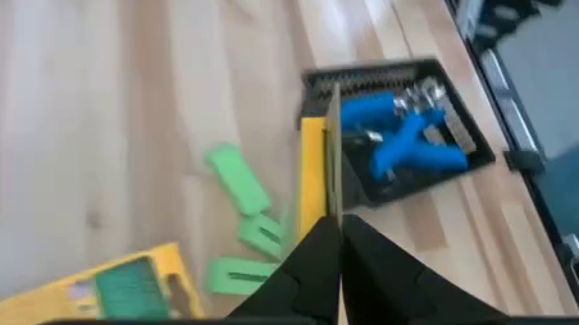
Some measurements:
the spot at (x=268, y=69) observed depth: 0.367 m
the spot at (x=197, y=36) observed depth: 0.352 m
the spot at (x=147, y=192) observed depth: 0.278 m
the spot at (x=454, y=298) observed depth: 0.063 m
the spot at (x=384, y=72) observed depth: 0.354 m
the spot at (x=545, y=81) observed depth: 1.957 m
